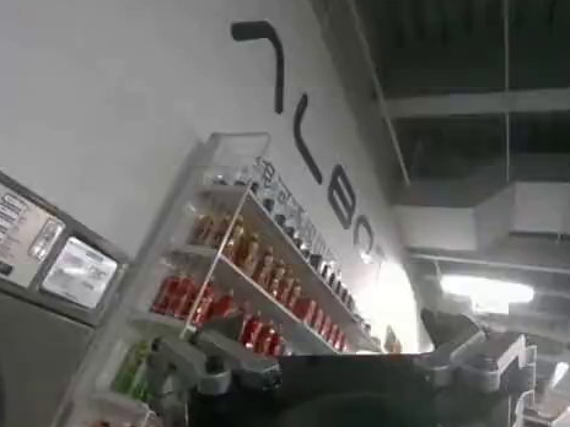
- camera depth of the surface at 258,60 (m): 2.49
- the surface at 125,372 compared to the surface at 509,228, nearer: surface at 125,372
- which farther the surface at 304,22 or the surface at 382,63: surface at 382,63
- measured depth of the surface at 261,227 (m): 2.07
